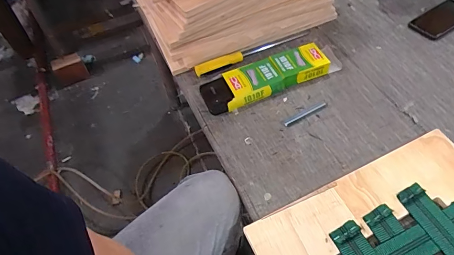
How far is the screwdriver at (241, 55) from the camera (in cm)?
79.2
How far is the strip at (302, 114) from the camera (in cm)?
68.6
